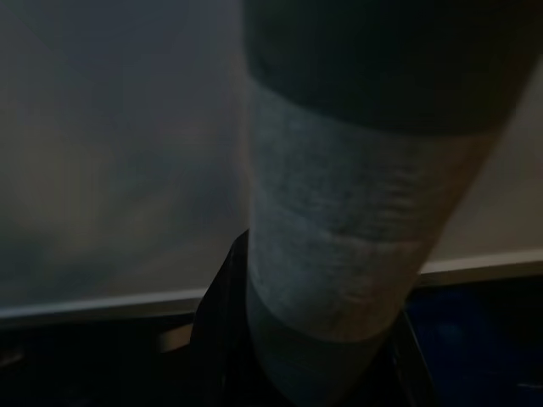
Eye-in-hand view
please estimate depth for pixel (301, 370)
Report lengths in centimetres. ~6.2 centimetres
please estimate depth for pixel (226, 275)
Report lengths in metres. ~0.074 metres
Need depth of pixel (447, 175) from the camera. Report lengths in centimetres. ~4.5 centimetres
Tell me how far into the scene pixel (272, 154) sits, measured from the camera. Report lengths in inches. ~2.0 inches
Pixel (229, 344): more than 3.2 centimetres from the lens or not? yes
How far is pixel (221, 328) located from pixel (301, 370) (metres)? ~0.016 metres
